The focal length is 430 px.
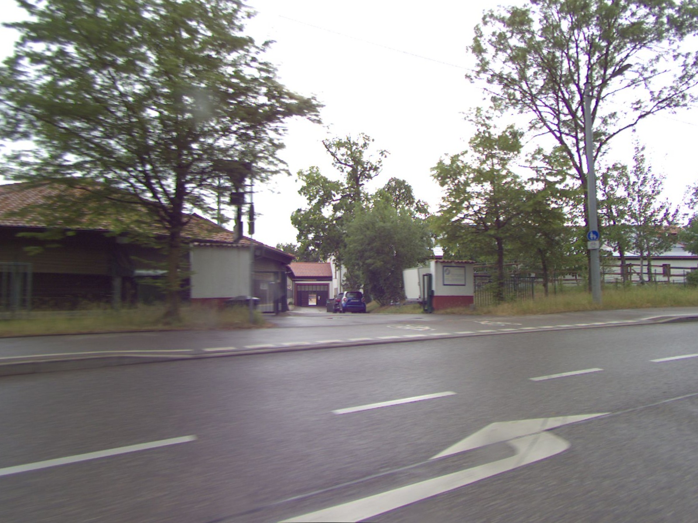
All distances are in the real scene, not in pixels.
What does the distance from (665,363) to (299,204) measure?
36.9 metres

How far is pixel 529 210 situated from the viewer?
15794 millimetres

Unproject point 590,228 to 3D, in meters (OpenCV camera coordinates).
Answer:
(9.70, -1.27, 17.69)

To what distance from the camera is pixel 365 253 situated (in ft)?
90.6

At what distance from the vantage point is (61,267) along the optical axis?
12853 millimetres

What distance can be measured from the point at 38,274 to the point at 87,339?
308 inches

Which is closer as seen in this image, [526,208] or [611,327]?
[611,327]

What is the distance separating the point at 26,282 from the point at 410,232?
63.3 feet

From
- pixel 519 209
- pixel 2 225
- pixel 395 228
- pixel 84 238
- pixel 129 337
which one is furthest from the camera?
pixel 395 228

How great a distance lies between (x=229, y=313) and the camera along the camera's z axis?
10.7 m

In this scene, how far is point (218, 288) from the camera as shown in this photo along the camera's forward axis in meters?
13.1

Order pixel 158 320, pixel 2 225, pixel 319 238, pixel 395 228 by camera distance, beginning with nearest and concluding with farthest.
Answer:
pixel 158 320 < pixel 2 225 < pixel 395 228 < pixel 319 238

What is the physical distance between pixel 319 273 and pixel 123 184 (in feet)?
215

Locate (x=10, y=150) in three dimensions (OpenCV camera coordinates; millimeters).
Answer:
(-7373, -2324, 9065)

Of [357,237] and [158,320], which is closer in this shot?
[158,320]

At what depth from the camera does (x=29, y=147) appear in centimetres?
1046

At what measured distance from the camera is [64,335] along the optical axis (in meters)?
7.51

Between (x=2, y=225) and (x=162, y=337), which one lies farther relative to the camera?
(x=2, y=225)

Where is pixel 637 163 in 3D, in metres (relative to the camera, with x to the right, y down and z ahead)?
(16.81, -5.49, 25.82)

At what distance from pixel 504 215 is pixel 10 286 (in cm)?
1742

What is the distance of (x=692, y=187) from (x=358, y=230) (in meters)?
22.9

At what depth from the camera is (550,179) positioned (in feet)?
53.3

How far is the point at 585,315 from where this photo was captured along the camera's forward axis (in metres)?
13.2
